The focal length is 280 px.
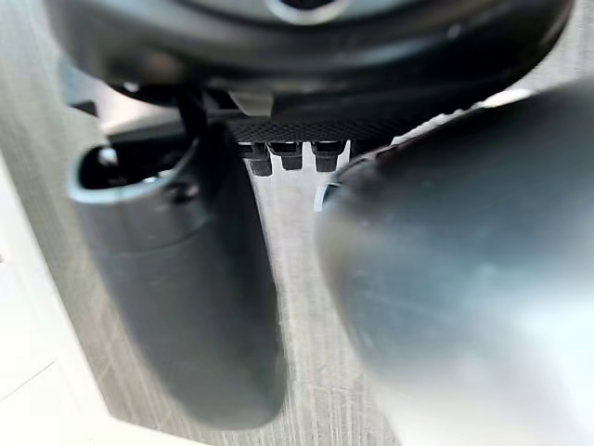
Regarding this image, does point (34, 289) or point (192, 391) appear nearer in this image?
point (192, 391)

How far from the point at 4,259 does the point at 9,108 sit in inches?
19.05

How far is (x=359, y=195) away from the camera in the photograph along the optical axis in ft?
0.212

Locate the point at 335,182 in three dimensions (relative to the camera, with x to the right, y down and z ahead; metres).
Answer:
(0.008, -0.012, 0.074)

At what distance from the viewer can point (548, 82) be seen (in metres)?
0.510

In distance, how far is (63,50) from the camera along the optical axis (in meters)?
0.047

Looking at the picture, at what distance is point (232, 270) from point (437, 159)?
0.050 metres

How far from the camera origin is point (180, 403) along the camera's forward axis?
7.7cm

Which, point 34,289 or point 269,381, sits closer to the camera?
point 269,381

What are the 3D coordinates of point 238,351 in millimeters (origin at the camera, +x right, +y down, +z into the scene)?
(-15, 29, 64)

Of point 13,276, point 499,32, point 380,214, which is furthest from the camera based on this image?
point 13,276

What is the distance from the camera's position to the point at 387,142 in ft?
0.241

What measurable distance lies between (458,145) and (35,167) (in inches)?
48.62

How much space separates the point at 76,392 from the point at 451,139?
1.598 m

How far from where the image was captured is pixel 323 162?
0.423 ft

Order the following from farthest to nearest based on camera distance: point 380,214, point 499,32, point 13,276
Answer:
point 13,276 → point 380,214 → point 499,32

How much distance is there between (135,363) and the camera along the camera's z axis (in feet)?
3.566

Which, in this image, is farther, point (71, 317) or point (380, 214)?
point (71, 317)

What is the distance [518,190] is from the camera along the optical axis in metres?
0.054

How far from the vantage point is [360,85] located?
0.045 meters

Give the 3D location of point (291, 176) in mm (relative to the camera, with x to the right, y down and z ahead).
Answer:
(-29, -124, 688)

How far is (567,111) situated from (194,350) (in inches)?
3.81

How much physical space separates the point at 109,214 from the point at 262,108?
0.106 ft
